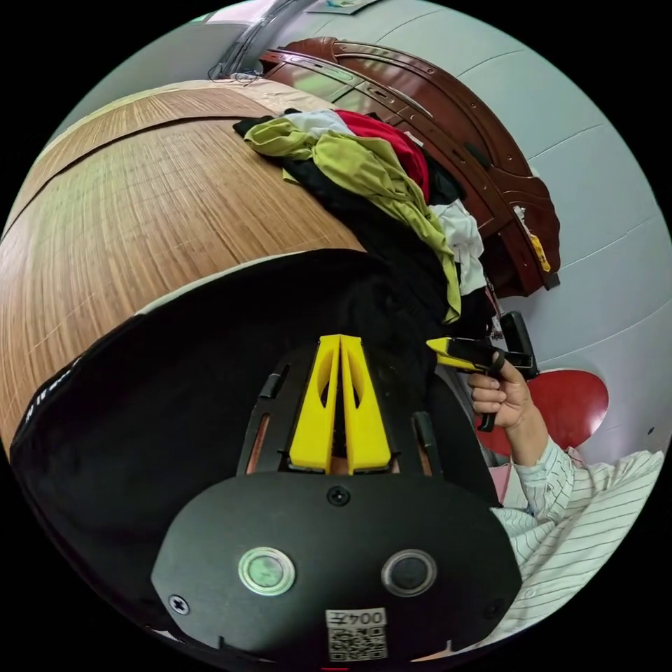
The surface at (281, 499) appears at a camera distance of 4 centimeters.
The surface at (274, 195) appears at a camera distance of 31 centimeters.
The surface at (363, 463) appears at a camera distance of 6 centimeters.
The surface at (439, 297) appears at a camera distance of 48 centimeters.
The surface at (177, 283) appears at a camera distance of 18 centimeters.
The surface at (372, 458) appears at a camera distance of 6 centimeters.
